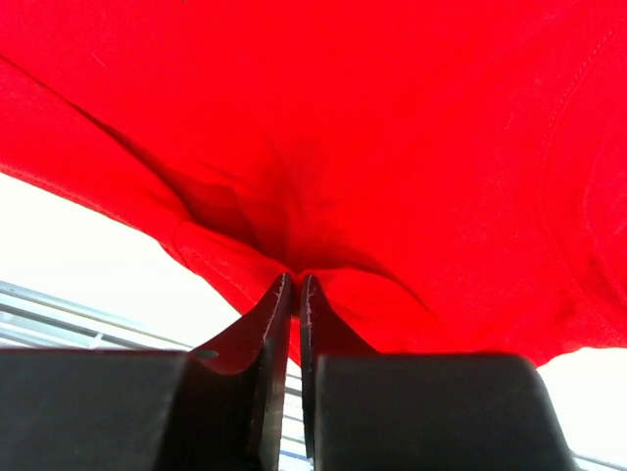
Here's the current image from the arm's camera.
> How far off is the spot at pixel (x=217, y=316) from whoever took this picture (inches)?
9.1
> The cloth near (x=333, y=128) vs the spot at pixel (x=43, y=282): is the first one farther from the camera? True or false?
false
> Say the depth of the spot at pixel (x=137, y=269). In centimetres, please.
21.7
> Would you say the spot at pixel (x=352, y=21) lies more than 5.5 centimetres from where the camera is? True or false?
true
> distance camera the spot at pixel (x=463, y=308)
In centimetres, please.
19.4
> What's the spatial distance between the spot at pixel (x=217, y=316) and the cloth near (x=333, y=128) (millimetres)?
135
